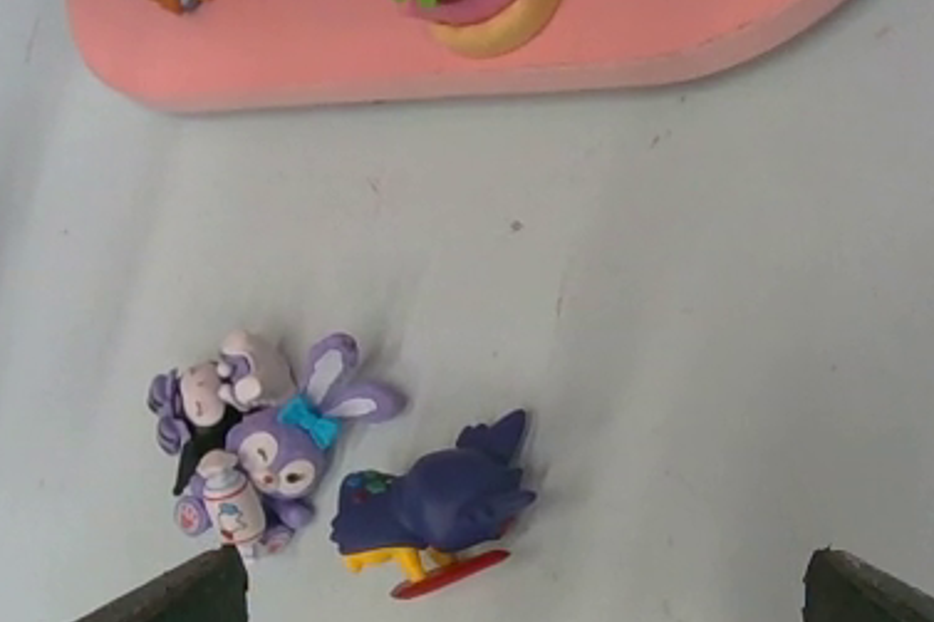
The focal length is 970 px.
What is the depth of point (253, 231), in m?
0.41
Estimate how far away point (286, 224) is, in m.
0.40
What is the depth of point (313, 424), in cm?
35.0
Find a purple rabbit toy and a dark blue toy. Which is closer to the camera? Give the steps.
Purple rabbit toy: at (281, 442), depth ≈ 34.7 cm
Dark blue toy: at (457, 499), depth ≈ 30.3 cm
Comparison: 30.3 < 34.7
Answer: dark blue toy
